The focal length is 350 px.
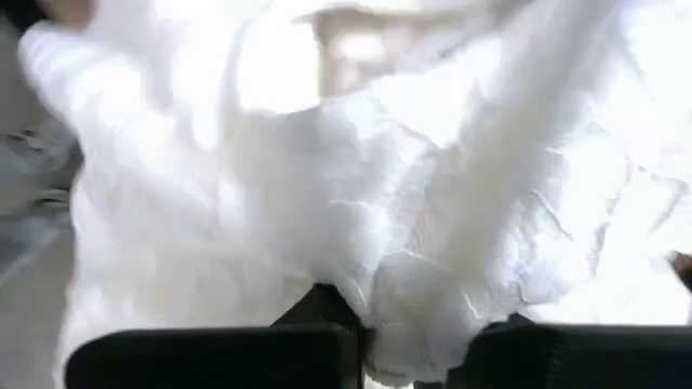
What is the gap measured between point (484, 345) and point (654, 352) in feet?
0.063

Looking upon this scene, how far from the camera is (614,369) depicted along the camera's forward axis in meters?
0.035

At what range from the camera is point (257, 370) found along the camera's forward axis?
3.4 cm

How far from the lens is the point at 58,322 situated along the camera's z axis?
229 millimetres

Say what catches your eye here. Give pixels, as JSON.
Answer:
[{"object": "white garment", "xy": [416, 308]}]

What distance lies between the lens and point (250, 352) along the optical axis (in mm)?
34

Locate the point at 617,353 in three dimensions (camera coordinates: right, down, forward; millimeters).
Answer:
(26, 16, 34)

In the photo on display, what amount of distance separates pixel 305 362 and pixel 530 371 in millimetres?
25

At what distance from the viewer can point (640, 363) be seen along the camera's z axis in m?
0.034

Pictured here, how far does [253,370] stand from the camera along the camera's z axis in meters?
0.034

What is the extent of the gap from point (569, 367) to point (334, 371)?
23 millimetres

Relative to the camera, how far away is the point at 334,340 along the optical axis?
3.4 centimetres

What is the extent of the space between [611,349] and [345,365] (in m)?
0.026

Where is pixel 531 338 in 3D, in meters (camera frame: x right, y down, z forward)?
(0.020, 0.016, 0.039)

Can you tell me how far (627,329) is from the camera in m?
0.036
